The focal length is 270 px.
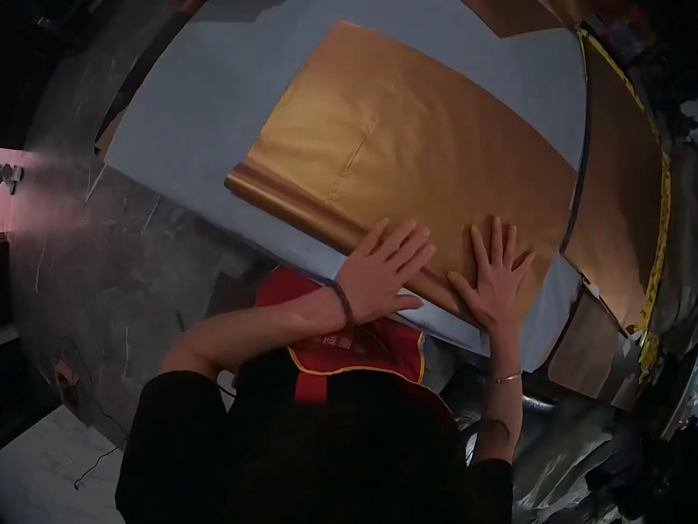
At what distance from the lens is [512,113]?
33.3 centimetres

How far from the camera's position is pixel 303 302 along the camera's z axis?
29.4 cm

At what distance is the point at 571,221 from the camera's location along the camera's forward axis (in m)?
0.358

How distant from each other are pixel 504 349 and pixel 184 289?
1.029 meters

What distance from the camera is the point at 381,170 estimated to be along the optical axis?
347 millimetres

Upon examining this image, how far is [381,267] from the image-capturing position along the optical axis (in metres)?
0.321

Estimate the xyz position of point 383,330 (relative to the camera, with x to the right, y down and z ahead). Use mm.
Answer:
(62, 120, 460)

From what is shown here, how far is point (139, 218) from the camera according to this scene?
813 mm

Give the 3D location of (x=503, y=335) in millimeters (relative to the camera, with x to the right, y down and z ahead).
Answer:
(225, 104, 330)

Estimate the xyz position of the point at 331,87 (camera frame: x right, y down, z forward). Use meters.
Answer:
(-0.020, -0.250, 0.325)

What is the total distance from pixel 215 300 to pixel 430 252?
50.5 centimetres

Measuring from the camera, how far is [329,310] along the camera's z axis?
11.63 inches

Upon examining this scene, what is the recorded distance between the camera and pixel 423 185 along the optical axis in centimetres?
35.3

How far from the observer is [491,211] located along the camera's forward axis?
35.6cm
